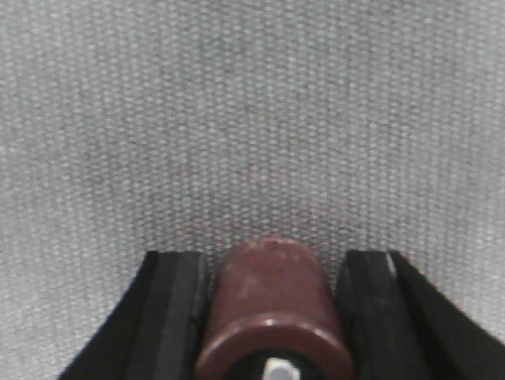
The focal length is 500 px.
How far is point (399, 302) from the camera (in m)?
0.100
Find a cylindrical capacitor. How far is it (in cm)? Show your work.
Location: (276, 356)
Endpoints: (207, 324), (338, 324)
Span in the image = 338 - 207 = 131 px
Real span: about 2.4 cm
Depth = focal length * real span / span in the image = 500 * 2.4 / 131 = 9.2 cm
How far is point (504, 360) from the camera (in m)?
0.074
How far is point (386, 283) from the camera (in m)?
0.106
